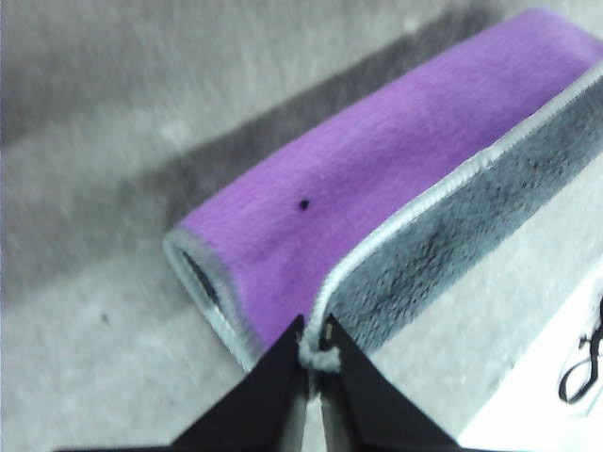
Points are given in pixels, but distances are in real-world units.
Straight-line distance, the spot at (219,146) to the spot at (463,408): 27.7 cm.
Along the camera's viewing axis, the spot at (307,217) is 16.3 cm out.
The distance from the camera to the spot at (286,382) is 8.6 cm.
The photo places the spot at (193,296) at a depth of 16.6 cm.
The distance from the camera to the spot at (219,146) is 16.0 cm.
